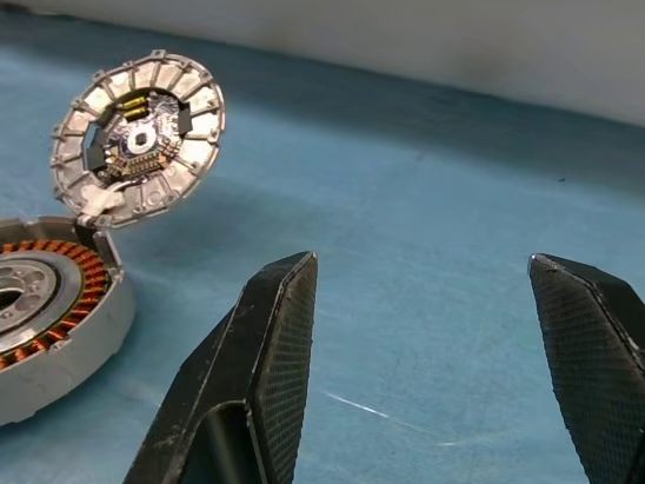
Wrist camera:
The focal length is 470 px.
<question>Do you know how wide the lid near column 137, row 140 is (cm)?</question>
<answer>9.1 cm</answer>
